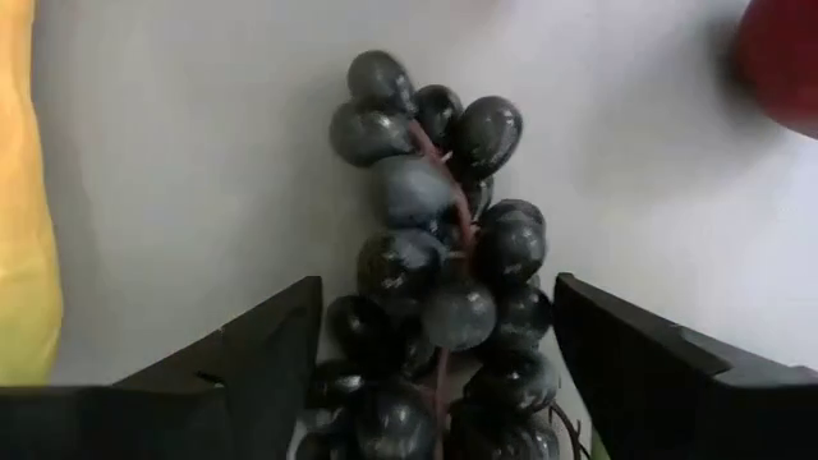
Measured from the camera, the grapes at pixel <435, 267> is 3.9 inches away.
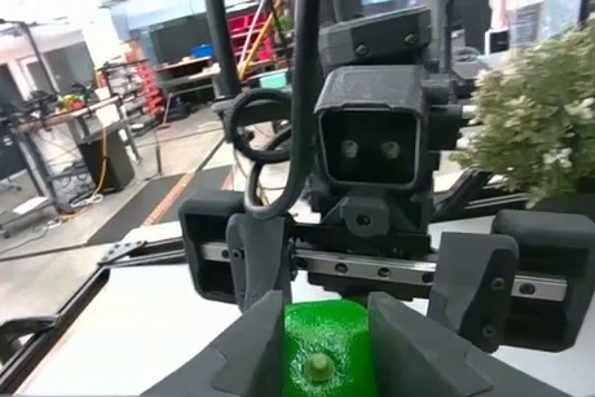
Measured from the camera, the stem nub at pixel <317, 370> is 3.8 inches away.
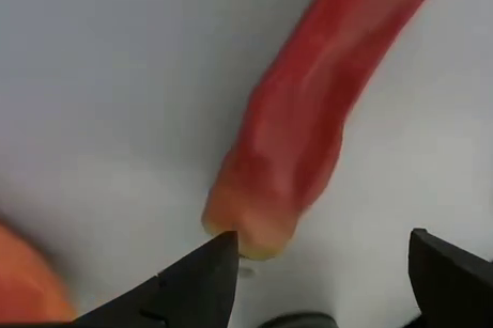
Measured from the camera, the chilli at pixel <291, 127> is 4.8 inches away.
